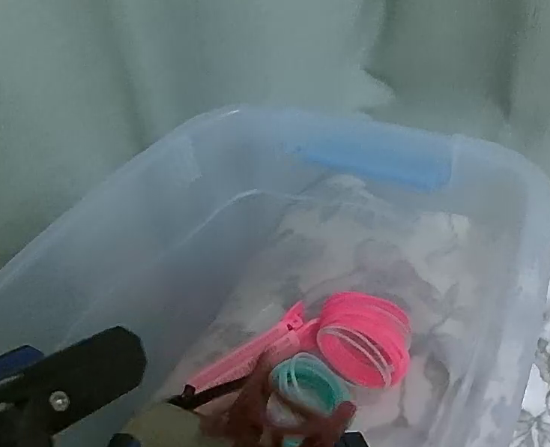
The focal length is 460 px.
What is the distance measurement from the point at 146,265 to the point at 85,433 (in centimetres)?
11.1

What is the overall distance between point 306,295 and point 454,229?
0.161 metres

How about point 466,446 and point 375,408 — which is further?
point 375,408

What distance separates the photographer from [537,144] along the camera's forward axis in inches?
12.96

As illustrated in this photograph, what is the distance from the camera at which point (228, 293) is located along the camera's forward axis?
35.3 cm

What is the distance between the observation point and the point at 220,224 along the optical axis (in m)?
0.303

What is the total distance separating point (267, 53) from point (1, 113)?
199 mm

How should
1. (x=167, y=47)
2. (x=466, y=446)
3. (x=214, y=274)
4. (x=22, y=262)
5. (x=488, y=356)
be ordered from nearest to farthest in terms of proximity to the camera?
(x=466, y=446), (x=488, y=356), (x=22, y=262), (x=214, y=274), (x=167, y=47)

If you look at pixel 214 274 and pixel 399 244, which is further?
pixel 399 244

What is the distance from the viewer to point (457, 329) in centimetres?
32.3

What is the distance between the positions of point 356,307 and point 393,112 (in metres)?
0.229

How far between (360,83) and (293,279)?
0.653 ft

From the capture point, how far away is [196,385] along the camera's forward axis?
285mm

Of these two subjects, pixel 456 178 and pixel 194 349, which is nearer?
pixel 456 178

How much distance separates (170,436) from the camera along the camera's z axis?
0.630 feet

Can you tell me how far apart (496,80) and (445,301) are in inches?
7.20

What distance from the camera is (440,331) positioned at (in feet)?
1.061

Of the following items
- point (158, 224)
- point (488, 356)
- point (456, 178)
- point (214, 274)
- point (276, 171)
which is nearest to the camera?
point (488, 356)

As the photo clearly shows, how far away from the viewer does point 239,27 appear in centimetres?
33.2

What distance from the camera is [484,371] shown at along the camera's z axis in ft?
0.391

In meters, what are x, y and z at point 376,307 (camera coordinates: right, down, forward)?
(0.063, 0.050, 0.275)

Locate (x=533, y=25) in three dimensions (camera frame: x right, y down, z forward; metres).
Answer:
(0.182, -0.149, 0.267)

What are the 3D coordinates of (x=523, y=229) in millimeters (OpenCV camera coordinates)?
(98, -2, 164)
